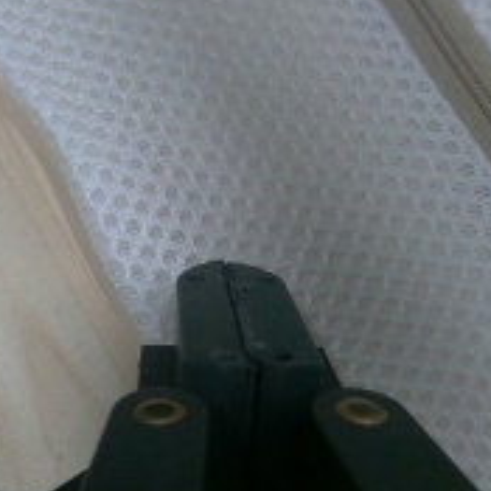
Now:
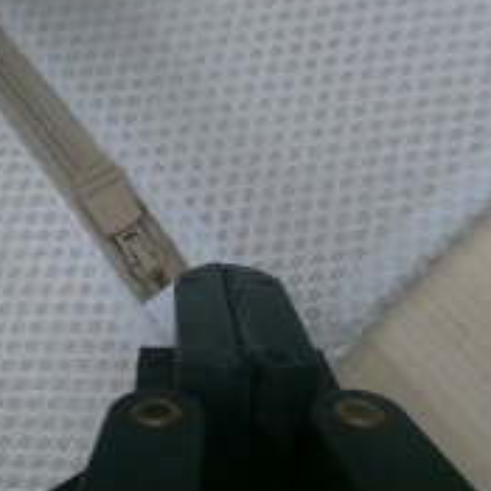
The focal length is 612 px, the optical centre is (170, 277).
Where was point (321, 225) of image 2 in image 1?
out of view
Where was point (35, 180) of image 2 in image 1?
hidden
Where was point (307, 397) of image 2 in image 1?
on the gripper
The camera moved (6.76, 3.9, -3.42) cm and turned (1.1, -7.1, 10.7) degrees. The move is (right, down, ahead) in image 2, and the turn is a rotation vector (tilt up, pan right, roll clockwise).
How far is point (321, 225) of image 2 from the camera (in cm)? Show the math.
Match in image 1: out of view, so can't triangulate
Estimated depth ≈ 13.0 cm
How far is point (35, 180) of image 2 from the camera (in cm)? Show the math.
Match in image 1: hidden, so can't triangulate
Estimated depth ≈ 13.8 cm
